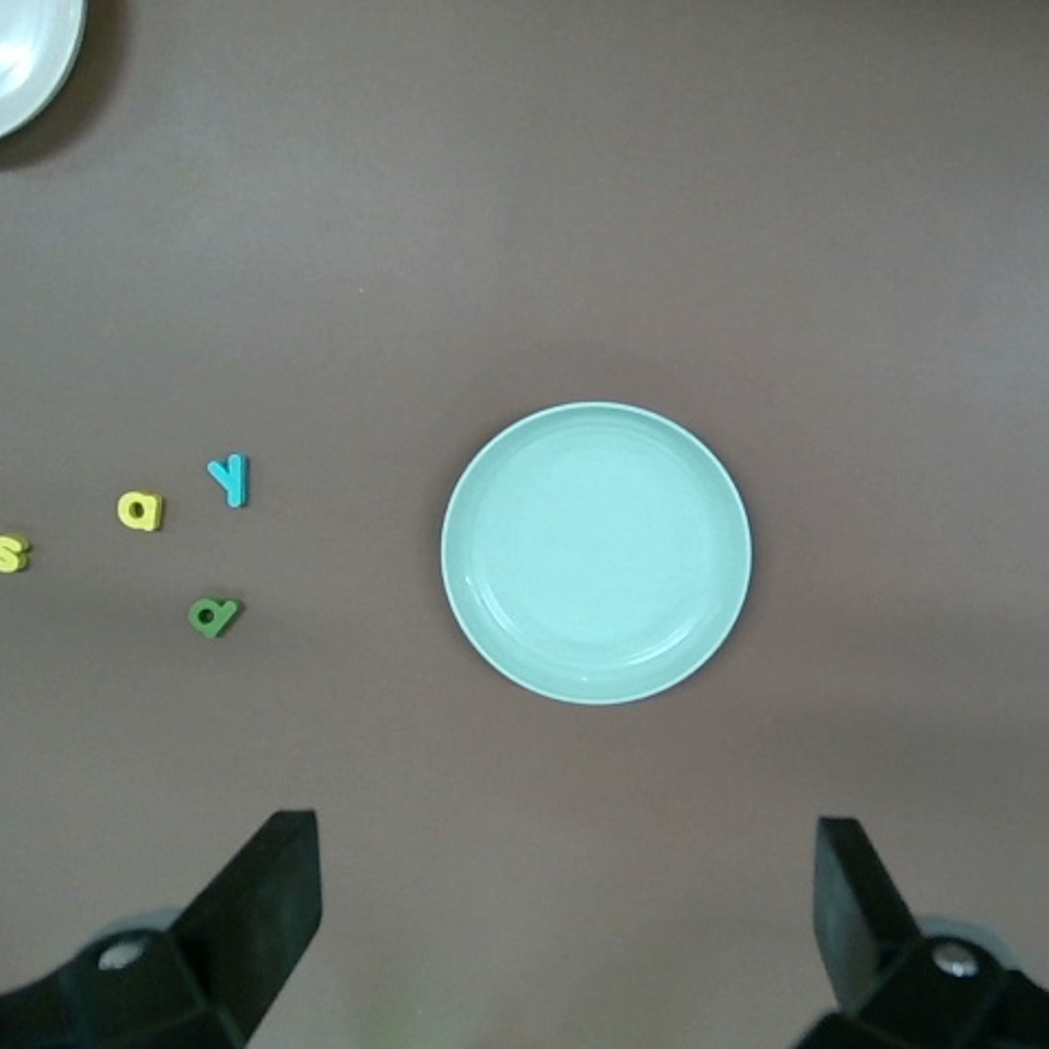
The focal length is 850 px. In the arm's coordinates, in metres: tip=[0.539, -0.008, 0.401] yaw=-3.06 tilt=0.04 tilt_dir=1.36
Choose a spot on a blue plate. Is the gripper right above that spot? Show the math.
Blue plate: pixel (597, 536)
Where the gripper would land: (615, 523)
Gap right in the picture ≈ -0.012 m
Gap up in the picture ≈ -0.008 m
Picture right, in the arm's axes = (cos(yaw), sin(yaw)) = (cos(-3.06), sin(-3.06)) = (-0.997, -0.082)
Picture up, in the arm's axes = (-sin(yaw), cos(yaw)) = (0.082, -0.997)
Move = gap right × picture right + gap up × picture up = -0.012 × (-0.997, -0.082) + (-0.008) × (0.082, -0.997) = (0.011, 0.009) m
New position = tip + move = (0.539, -0.008) + (0.011, 0.009) = (0.550, 0.001) m
Distance to move = √(0.011² + 0.009²) = 0.014 m
Lined up (within 0.02 m)? 0.014 < 0.02, so yes
